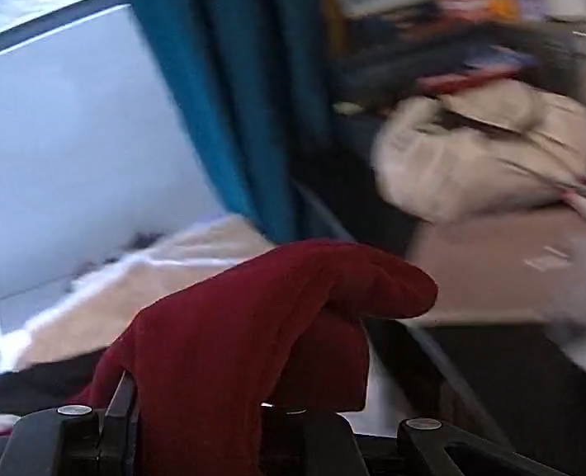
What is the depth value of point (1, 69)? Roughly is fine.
219cm
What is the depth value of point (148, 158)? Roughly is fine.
249cm
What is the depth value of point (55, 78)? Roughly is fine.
227cm
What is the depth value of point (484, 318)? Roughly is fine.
52cm
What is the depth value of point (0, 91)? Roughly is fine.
222cm
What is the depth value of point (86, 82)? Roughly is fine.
230cm
